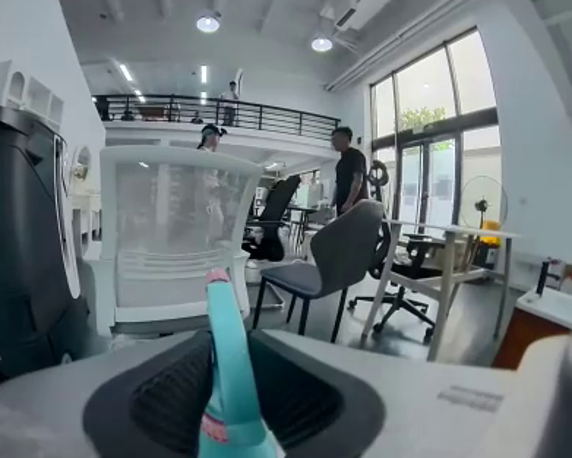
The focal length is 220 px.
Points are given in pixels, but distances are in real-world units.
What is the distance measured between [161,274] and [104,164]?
341 mm

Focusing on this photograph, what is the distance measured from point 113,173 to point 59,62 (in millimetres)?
2878

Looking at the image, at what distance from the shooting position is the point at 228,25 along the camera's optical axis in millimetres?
4140

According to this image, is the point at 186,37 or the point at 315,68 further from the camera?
the point at 315,68

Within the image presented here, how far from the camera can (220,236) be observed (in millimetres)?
653

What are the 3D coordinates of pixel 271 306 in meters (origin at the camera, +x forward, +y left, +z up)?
(1.567, 0.090, -0.560)

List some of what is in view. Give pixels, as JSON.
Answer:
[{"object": "spray bottle", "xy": [234, 425]}]

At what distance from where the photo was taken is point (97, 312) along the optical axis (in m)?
0.415

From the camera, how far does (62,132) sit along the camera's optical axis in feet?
5.004

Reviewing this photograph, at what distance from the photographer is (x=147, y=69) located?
13.869 feet

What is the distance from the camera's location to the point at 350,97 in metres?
5.497

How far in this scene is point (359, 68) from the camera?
4.586 m

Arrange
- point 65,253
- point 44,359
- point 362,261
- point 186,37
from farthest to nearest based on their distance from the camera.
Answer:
point 186,37 > point 362,261 > point 65,253 > point 44,359

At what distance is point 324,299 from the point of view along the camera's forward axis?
195.1cm

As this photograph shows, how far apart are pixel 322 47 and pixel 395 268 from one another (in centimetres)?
513.0

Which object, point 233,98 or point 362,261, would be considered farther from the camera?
point 233,98

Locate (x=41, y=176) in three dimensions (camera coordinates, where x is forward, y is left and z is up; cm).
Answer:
(41.6, 76.5, 16.9)

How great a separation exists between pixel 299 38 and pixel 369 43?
175.1 cm
